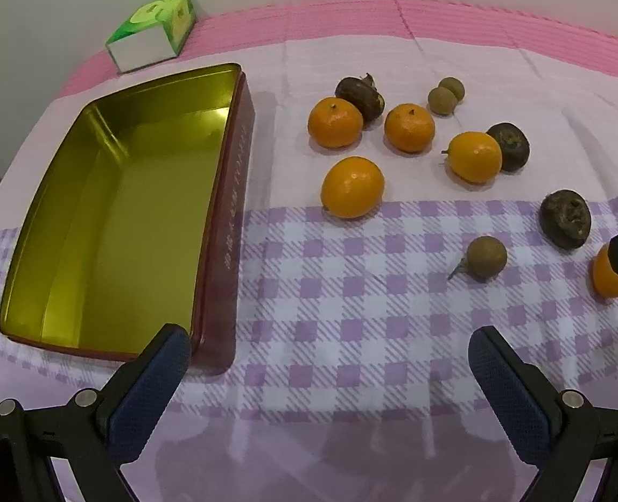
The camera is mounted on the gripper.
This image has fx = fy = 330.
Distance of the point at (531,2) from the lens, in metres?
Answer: 0.338 metres.
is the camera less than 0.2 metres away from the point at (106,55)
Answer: No.
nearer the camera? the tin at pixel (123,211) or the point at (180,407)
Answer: The point at (180,407).
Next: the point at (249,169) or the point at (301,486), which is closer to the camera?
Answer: The point at (301,486).
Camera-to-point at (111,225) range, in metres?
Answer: 0.236 metres.
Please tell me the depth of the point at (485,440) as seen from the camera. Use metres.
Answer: 0.142 metres.
